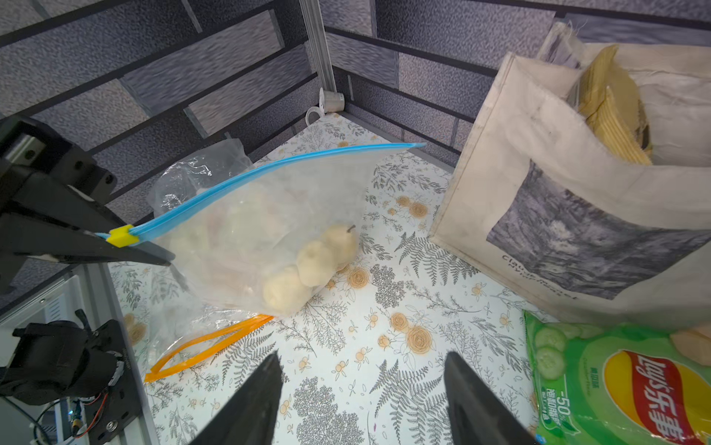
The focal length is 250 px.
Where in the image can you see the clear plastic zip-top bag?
[249, 230]

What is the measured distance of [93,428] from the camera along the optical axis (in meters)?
0.381

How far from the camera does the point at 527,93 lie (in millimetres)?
261

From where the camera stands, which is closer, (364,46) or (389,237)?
(389,237)

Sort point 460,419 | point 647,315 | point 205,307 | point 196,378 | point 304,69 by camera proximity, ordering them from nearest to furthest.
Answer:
point 460,419 → point 647,315 → point 196,378 → point 205,307 → point 304,69

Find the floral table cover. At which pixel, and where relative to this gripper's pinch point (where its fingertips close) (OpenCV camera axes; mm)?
(384, 308), offset (45, 89, 345)

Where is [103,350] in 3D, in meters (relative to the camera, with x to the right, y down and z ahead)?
(-0.464, 0.214, 0.450)

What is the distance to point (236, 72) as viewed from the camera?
617 millimetres

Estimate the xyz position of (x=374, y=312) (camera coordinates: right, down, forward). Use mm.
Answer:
(28, 145, 439)

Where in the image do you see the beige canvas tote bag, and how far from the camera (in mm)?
(539, 184), 282 mm

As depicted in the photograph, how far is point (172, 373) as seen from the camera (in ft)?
1.370

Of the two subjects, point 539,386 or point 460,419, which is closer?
point 460,419

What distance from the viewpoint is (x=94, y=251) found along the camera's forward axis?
0.514ft

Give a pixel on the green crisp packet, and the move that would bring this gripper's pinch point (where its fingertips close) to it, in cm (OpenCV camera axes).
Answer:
(615, 385), offset (27.4, 11.0, 17.0)

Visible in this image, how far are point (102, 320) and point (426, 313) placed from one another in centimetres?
63.4

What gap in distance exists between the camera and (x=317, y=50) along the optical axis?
726mm

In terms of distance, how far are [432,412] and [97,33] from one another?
802 mm

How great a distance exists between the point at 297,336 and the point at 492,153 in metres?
0.404

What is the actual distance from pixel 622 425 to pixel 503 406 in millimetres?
329

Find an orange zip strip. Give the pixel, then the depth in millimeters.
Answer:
[207,346], 440 millimeters

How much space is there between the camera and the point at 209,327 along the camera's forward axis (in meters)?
0.458

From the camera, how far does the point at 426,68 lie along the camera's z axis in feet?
1.784
